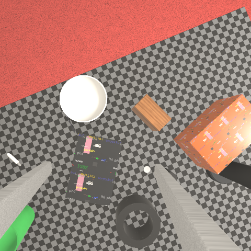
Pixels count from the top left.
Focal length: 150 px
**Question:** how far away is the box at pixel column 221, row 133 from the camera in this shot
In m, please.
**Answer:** 0.377 meters.

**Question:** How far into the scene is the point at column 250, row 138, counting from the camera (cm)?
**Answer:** 38.4 centimeters.

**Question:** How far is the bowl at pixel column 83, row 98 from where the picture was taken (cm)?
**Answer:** 42.9 centimeters.

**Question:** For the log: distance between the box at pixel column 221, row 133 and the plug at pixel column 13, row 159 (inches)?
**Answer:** 21.2 inches.

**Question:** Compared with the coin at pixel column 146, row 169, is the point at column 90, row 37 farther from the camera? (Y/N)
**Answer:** Y.

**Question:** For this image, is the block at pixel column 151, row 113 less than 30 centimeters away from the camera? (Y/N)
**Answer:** N.

